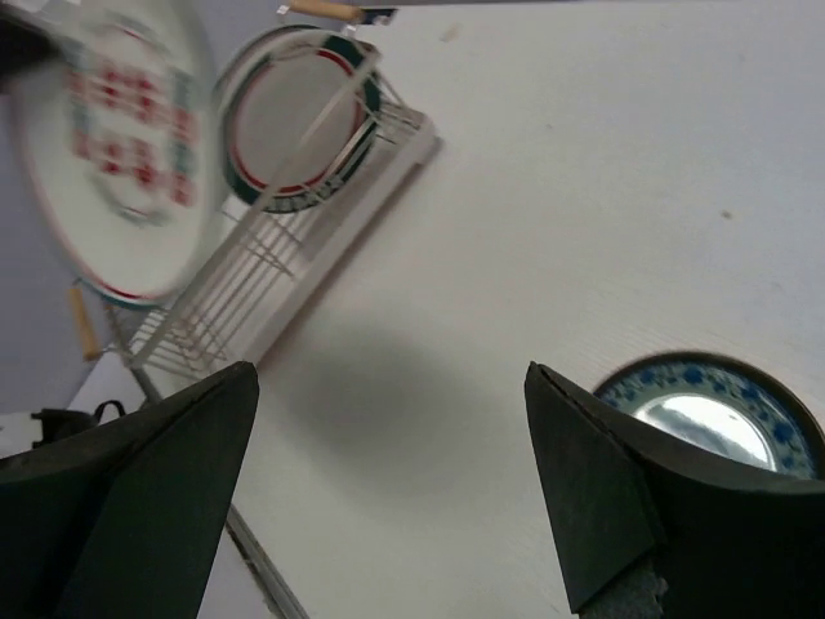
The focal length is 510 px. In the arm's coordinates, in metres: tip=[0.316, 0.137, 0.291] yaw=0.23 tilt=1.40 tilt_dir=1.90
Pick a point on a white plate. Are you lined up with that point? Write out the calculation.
White plate: pixel (116, 123)
Going straight down, the gripper lands at: (606, 498)
Gap right in the image ≈ -0.170 m
Gap up in the image ≈ 0.175 m
Image right, in the arm's axes = (cos(yaw), sin(yaw)) = (cos(0.23), sin(0.23)) = (0.974, 0.228)
Image up, in the arm's axes = (-sin(yaw), cos(yaw)) = (-0.228, 0.974)
Move = gap right × image right + gap up × image up = -0.170 × (0.974, 0.228) + 0.175 × (-0.228, 0.974) = (-0.205, 0.132) m
Goal = tip + move = (0.316, 0.137) + (-0.205, 0.132) = (0.111, 0.269) m
Distance to move = √((-0.205)² + 0.132²) = 0.244 m
Lined up (within 0.02 m)? 0.244 ≥ 0.02, so no
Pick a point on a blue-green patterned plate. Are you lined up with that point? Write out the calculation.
Blue-green patterned plate: pixel (717, 402)
Going straight down, the gripper lands at: (606, 498)
Gap right in the image ≈ 0.085 m
Gap up in the image ≈ 0.052 m
Image right, in the arm's axes = (cos(yaw), sin(yaw)) = (cos(0.23), sin(0.23)) = (0.974, 0.228)
Image up, in the arm's axes = (-sin(yaw), cos(yaw)) = (-0.228, 0.974)
Move = gap right × image right + gap up × image up = 0.085 × (0.974, 0.228) + 0.052 × (-0.228, 0.974) = (0.071, 0.070) m
Goal = tip + move = (0.316, 0.137) + (0.071, 0.070) = (0.387, 0.207) m
Distance to move = √(0.071² + 0.070²) = 0.100 m
Lined up (within 0.02 m)? 0.100 ≥ 0.02, so no
